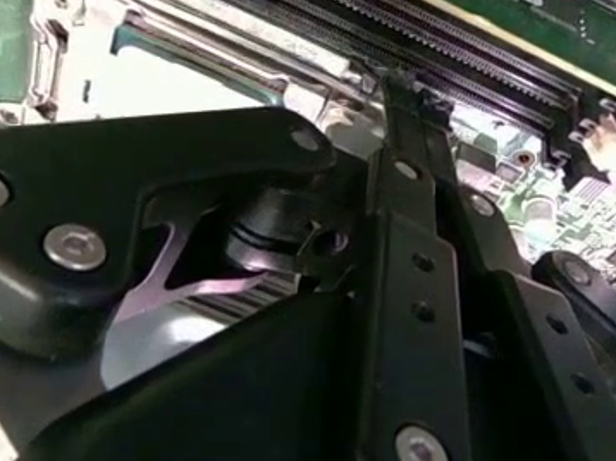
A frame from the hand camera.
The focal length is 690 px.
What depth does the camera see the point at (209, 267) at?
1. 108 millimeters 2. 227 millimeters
1.

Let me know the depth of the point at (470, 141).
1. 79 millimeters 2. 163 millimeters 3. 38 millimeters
2.

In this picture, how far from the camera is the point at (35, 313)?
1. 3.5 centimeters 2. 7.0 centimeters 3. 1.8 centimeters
2.

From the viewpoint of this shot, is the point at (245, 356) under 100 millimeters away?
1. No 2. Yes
2.

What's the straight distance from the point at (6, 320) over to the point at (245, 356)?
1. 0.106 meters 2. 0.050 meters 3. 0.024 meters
3.

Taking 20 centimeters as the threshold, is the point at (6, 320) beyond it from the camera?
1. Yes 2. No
2.

